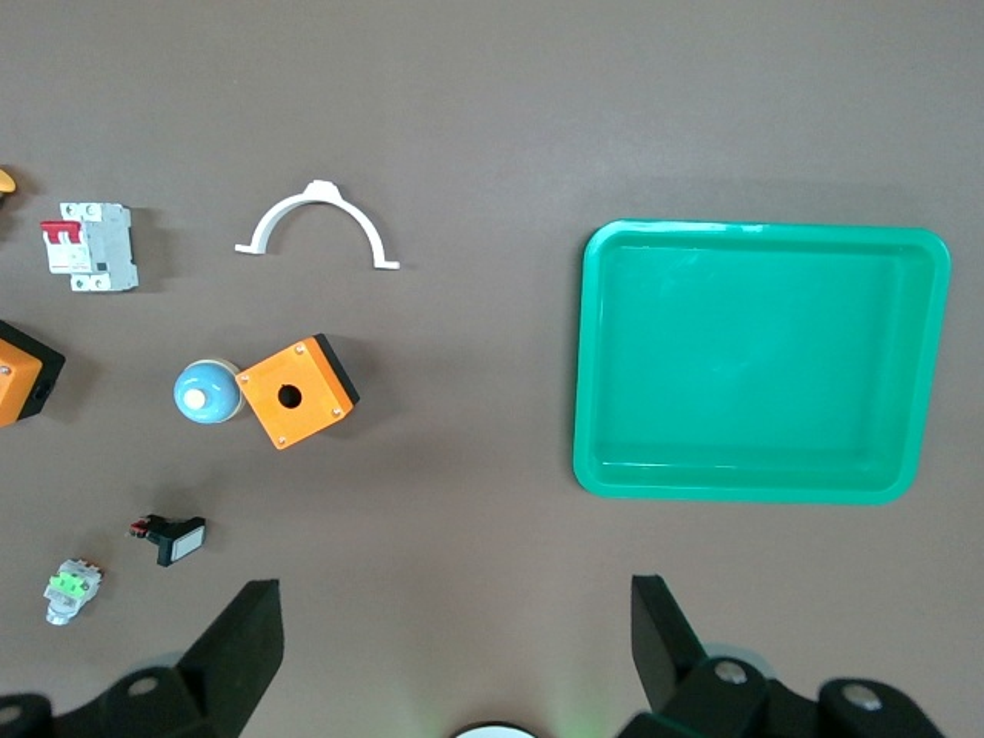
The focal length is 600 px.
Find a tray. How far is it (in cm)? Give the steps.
Position in the image: (757, 357)
Opposite edges: (579, 357), (932, 367)
Size in pixels = sqrt((932 - 579)^2 + (367 - 357)^2) = 353 px
Physical size ≈ 32.7 cm
Depth = focal length * physical size / size in pixels = 600 * 32.7 / 353 = 55.6 cm
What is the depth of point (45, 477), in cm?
61.2
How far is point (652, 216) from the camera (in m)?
0.552
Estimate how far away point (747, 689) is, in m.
0.099
